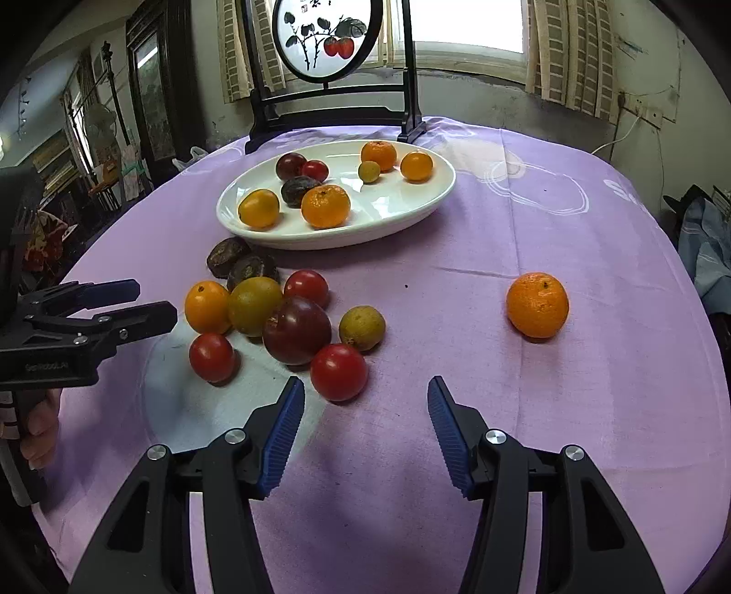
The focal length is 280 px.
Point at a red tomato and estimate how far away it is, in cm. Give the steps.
Pixel: (338, 370)
Endpoints: (318, 352), (359, 392)
Size in the image = sqrt((359 - 318)**2 + (392 - 352)**2) = 57 px
Real size ~ 2.8 cm
Distance from the camera = focal length * real size / size in the image = 280 * 2.8 / 57 = 13.8 cm
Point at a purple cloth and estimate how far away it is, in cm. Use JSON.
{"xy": [366, 512], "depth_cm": 10.6}
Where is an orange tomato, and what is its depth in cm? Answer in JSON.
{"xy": [206, 299], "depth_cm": 16.1}
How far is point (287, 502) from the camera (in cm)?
11.0
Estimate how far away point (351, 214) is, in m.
0.26
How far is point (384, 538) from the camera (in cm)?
9.6
